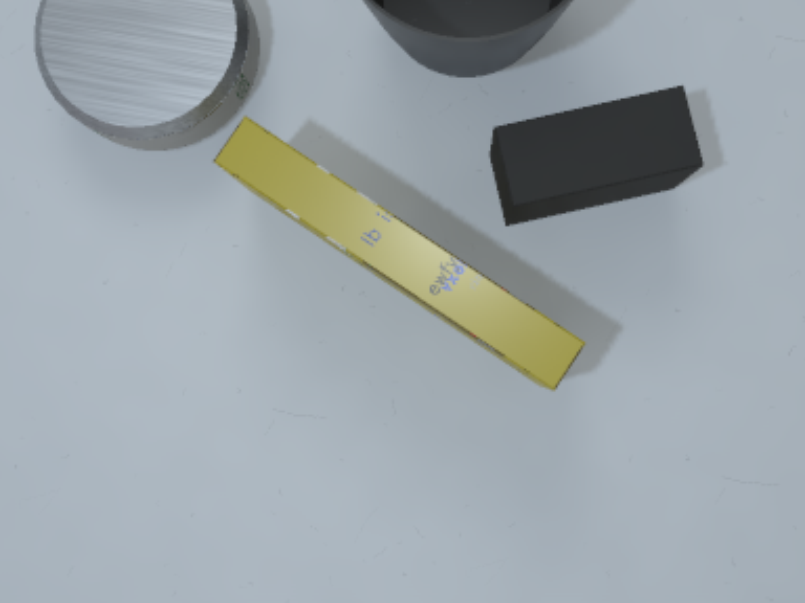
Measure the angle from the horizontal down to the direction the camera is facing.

86°

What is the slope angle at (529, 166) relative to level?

0°

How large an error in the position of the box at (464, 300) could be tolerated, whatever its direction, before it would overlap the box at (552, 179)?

1 inch

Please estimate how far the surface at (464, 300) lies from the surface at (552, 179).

2 inches

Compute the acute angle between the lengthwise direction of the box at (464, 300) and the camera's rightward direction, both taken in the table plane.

34°

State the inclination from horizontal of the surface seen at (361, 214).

0°

